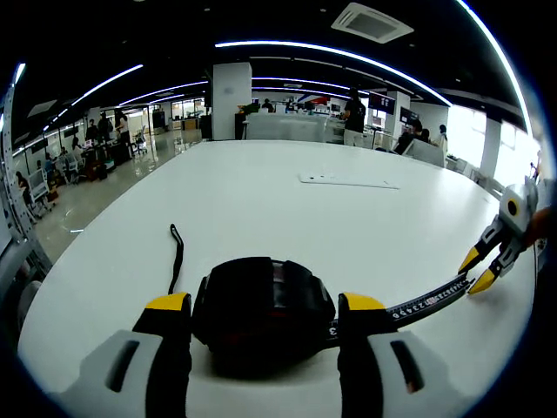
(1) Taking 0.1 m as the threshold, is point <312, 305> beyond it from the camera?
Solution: no
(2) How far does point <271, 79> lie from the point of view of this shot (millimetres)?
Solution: Somewhere near 4856 mm.
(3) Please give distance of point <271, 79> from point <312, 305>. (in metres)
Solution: 6.427 m
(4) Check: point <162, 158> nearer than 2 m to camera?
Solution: no
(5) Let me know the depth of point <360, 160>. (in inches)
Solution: I'd estimate 26.3 in.
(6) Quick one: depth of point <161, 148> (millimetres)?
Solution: That's 4055 mm.
